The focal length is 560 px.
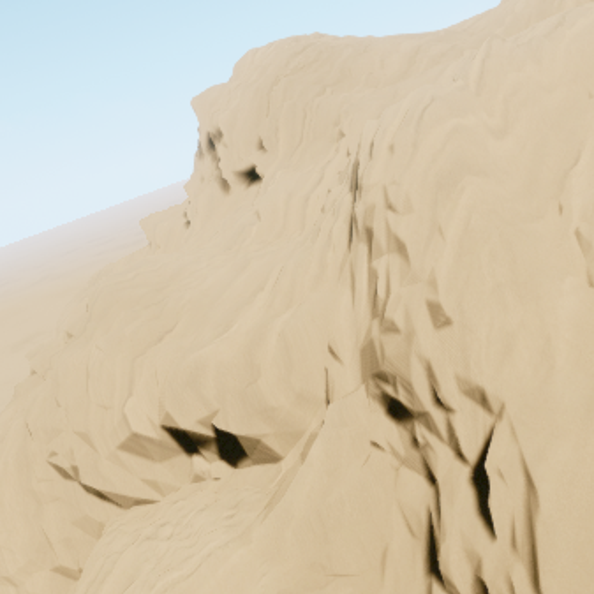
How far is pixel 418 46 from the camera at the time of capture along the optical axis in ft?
73.4

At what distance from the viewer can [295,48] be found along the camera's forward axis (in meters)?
26.4

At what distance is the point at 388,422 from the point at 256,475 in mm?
5316

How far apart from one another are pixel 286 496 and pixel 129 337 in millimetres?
6513

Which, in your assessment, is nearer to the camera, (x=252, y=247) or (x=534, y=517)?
(x=534, y=517)

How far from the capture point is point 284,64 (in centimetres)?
2565

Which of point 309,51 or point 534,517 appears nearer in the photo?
point 534,517

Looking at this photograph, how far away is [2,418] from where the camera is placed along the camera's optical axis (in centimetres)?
2105

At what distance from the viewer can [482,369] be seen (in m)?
11.6

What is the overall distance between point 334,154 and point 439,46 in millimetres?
6593

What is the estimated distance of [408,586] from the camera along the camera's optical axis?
44.2ft

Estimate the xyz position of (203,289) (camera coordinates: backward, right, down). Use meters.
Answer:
(-17.95, -2.98, -0.29)

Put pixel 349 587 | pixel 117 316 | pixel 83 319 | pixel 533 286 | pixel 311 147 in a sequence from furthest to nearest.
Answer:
1. pixel 311 147
2. pixel 83 319
3. pixel 117 316
4. pixel 349 587
5. pixel 533 286

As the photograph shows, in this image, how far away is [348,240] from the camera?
15.8 metres

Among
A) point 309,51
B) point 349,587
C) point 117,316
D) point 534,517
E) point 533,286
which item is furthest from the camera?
point 309,51

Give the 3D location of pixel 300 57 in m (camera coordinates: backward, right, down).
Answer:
(-25.81, 0.15, -11.38)

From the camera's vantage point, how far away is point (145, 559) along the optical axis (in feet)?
51.1

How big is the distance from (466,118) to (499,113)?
67.7 inches

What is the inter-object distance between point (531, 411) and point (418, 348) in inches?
103

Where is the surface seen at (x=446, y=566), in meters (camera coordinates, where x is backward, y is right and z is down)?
(-12.16, 3.09, 5.53)

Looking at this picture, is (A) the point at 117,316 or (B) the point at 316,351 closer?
(B) the point at 316,351

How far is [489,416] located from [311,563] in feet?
19.7

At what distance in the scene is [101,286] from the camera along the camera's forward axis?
19.1 m
